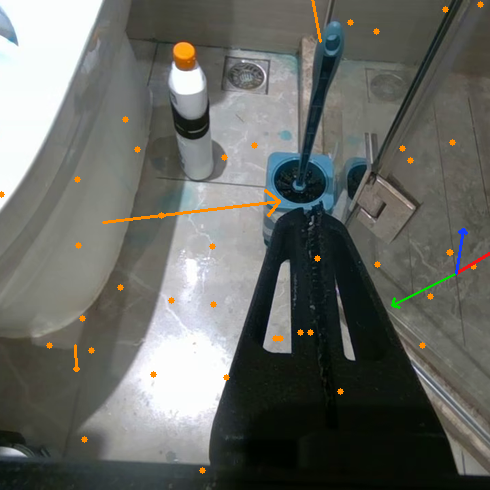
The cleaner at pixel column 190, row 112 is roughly 6 cm across.
